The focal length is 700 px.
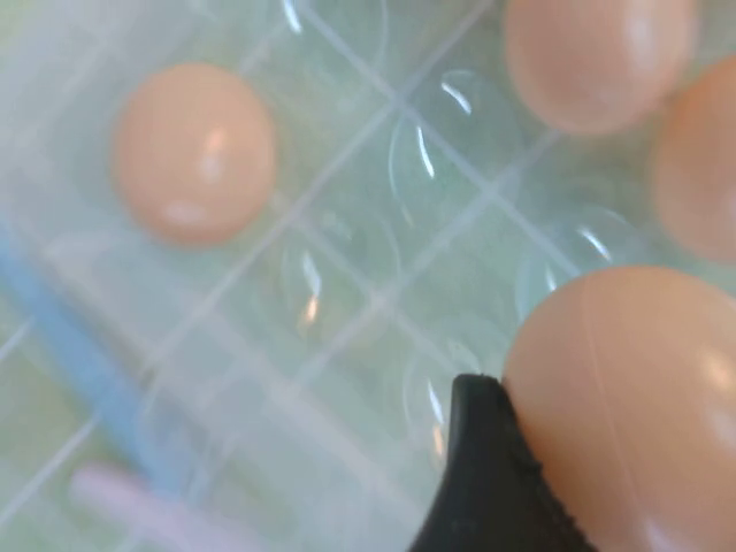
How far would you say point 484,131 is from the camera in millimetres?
219

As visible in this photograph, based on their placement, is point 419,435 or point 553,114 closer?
point 553,114

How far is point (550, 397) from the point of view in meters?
0.111

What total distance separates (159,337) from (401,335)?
8.9 cm

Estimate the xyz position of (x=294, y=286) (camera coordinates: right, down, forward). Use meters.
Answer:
(-0.026, 0.001, 0.241)

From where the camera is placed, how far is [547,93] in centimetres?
17.8

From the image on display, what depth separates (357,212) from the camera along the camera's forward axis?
23.1 cm

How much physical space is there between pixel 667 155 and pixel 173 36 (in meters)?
0.160

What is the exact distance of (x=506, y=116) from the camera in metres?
0.217

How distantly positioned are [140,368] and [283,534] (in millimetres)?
79

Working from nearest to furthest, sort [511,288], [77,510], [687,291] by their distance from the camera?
[687,291], [511,288], [77,510]

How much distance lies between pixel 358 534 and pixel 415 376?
0.063 metres

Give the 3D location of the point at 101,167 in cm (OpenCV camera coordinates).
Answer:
(-9.5, -4.1, 25.0)

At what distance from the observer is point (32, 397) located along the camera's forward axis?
26.9cm

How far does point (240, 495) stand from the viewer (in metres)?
0.257

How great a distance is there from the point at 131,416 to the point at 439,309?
122 millimetres

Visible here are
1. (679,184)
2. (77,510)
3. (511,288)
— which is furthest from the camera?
(77,510)

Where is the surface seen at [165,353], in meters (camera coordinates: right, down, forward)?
(-0.075, 0.026, 0.256)

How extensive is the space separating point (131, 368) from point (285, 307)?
0.063 m

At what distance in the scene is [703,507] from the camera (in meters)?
0.099

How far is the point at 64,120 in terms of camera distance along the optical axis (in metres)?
0.249

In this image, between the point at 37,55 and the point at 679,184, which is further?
the point at 37,55

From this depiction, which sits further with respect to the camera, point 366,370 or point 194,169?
point 366,370
